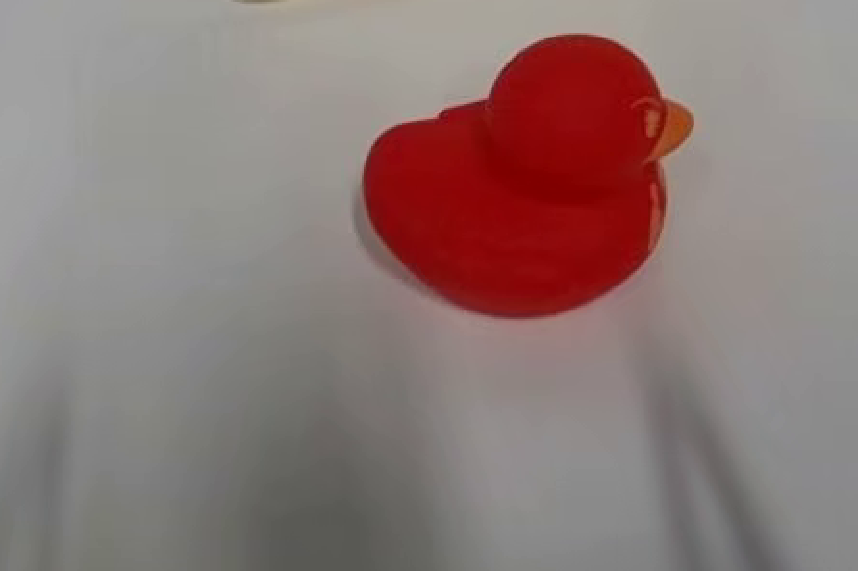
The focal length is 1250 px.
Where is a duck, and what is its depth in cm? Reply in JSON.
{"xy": [510, 185], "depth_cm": 20.9}
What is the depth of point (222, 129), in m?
0.263
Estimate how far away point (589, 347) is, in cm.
21.5
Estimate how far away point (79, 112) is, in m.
0.273
